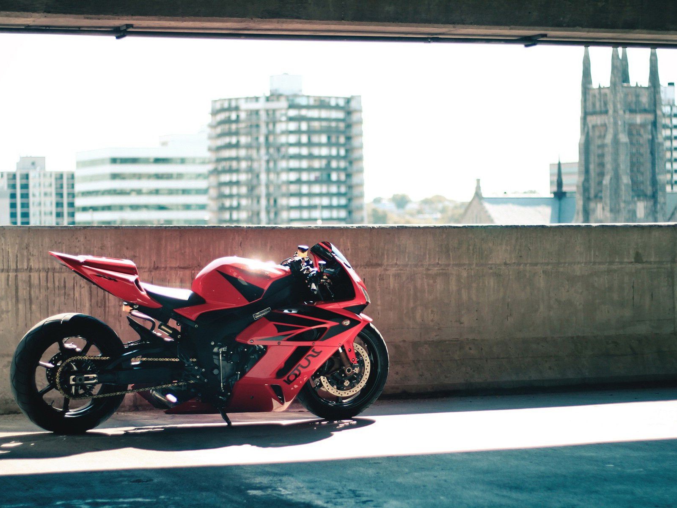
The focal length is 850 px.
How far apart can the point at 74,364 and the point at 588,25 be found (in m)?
5.77

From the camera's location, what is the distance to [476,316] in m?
8.35

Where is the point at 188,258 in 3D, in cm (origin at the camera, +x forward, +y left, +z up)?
(779, 138, -4)

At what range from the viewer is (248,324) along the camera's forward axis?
6.52 meters

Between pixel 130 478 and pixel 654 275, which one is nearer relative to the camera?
pixel 130 478

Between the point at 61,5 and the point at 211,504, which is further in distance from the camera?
the point at 61,5

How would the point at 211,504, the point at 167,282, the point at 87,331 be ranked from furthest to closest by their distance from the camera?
the point at 167,282 > the point at 87,331 > the point at 211,504

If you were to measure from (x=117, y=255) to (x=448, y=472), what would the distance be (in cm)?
387

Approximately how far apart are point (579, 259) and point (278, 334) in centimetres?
367

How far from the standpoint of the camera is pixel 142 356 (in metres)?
6.38

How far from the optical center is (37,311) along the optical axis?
7.49 m

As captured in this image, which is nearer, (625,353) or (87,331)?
(87,331)

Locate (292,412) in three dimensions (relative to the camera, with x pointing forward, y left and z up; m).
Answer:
(7.38, 0.40, -1.38)

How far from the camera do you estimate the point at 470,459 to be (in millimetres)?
5472

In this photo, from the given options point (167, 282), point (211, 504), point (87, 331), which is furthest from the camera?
point (167, 282)

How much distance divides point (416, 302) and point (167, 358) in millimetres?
2749

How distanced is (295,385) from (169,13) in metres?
3.44

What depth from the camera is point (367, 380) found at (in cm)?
692

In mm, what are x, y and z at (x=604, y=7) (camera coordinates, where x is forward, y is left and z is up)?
(8331, -2612, 2421)

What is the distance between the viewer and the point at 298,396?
266 inches

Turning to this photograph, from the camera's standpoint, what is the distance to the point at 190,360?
6.43 meters

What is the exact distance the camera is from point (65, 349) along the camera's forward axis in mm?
6320

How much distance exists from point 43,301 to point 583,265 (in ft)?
17.3
